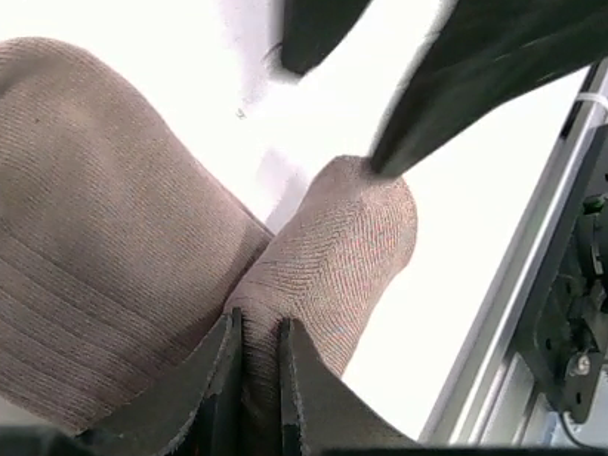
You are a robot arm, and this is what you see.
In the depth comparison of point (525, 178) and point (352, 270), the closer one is point (352, 270).
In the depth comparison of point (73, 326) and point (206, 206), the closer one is point (73, 326).
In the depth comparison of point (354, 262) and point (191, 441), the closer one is point (191, 441).
